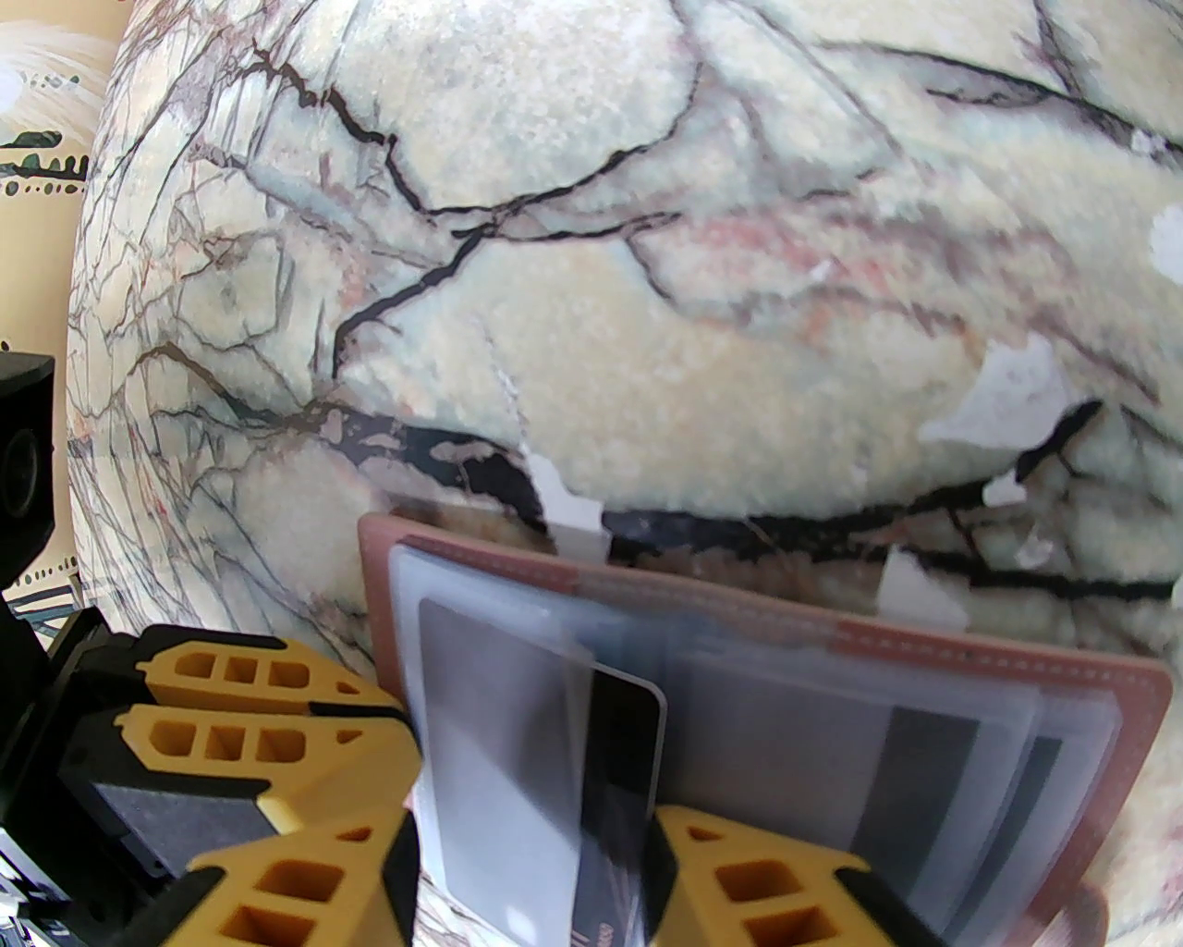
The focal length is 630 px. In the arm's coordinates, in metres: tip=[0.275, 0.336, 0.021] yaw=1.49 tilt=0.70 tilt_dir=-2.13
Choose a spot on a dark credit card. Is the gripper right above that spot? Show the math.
Dark credit card: at (624, 741)
Where the gripper would land: (606, 742)
Offset right in the picture ≈ 0.004 m
Offset up in the picture ≈ 0.001 m
Picture right, in the arm's axes = (cos(yaw), sin(yaw)) = (cos(1.49), sin(1.49)) = (0.081, 0.997)
Picture up, in the arm's axes = (-sin(yaw), cos(yaw)) = (-0.997, 0.081)
Move = offset right * picture right + offset up * picture up = 0.004 * (0.081, 0.997) + 0.001 * (-0.997, 0.081) = (-0.001, 0.004) m
New position = tip + move = (0.275, 0.336) + (-0.001, 0.004) = (0.274, 0.340) m
Length of the move = sqrt((-0.001)^2 + 0.004^2) = 0.004 m
Lined up (within 0.02 m)? 0.004 < 0.02, so yes
